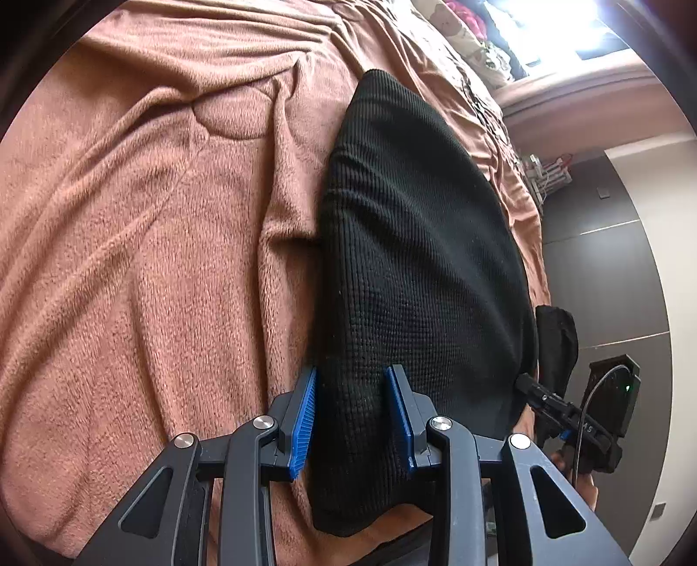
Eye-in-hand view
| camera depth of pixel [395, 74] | 261 mm |
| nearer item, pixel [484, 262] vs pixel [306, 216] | Pixel [306, 216] |
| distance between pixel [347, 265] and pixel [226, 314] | 54 mm |
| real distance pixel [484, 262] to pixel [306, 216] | 141 mm |
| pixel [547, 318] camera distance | 458 mm |
